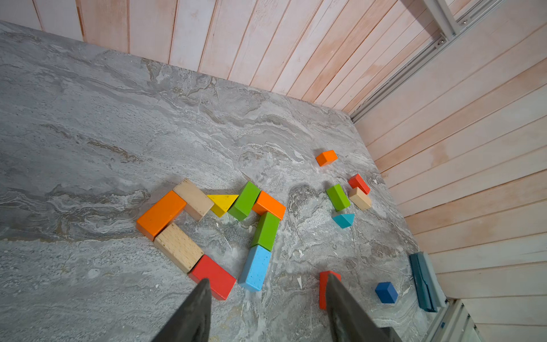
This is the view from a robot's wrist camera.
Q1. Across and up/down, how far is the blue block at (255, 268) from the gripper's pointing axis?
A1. 0.020 m to the left, 0.163 m down

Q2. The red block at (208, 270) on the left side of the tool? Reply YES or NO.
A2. YES

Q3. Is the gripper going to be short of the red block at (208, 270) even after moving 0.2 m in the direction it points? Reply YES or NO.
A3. NO

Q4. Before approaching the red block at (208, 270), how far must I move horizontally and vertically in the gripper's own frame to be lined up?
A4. 0.082 m to the left, 0.137 m down

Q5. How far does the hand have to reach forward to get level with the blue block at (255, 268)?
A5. 0.138 m

